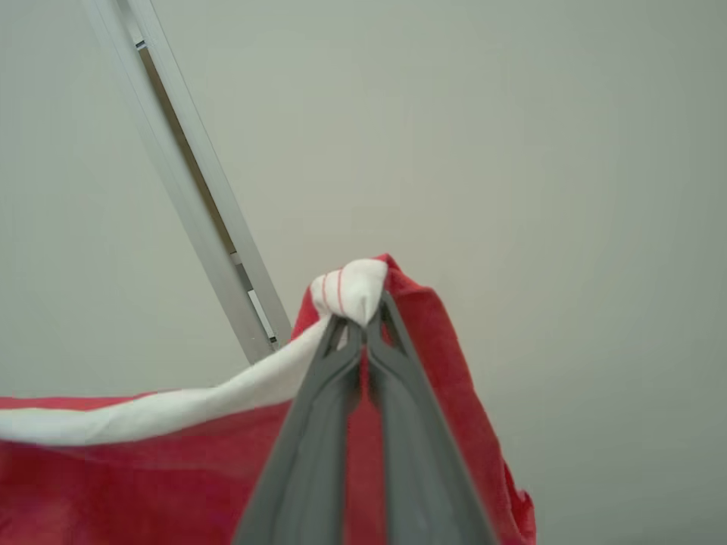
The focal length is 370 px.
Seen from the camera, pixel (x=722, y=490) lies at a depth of 0.522 metres.
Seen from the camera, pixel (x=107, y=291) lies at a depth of 0.541 metres.
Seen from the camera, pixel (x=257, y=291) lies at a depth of 0.523 metres.
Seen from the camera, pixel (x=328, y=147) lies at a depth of 0.476 metres.
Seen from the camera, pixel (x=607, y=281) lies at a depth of 0.476 metres.
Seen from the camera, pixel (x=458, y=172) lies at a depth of 0.467 metres.
